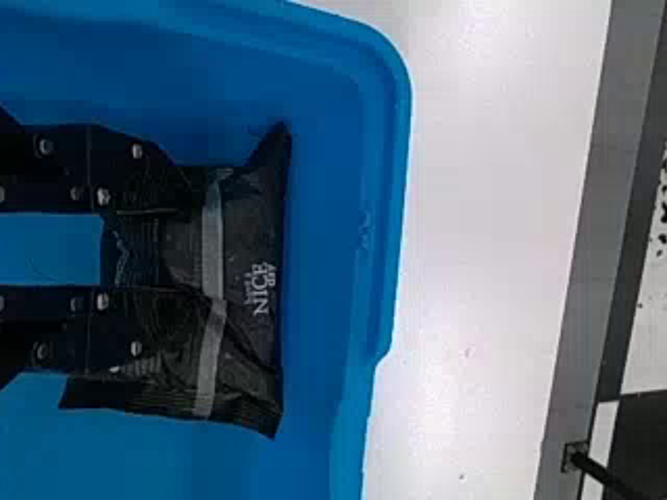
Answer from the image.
Operator: i need the depth for the black packet at (251, 223)
Robot: 18.7 cm
Operator: What is the Euclidean distance between the spot at (634, 301) and the black packet at (251, 223)?
Robot: 165.9 cm
Operator: How far into the scene is the spot at (244, 363), counting from the camera?
Robot: 19.4 cm
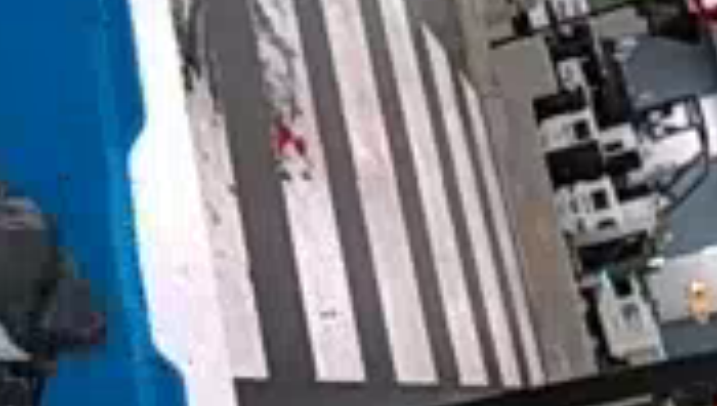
Operator: i need the depth for the spot at (424, 120)
Robot: 464.8 cm
Operator: What is the Euclidean distance between the spot at (514, 203) and the spot at (403, 145)?
Robot: 310.3 cm
Operator: How far into the scene is the spot at (215, 321), counting from the camera?
Robot: 47.9 cm
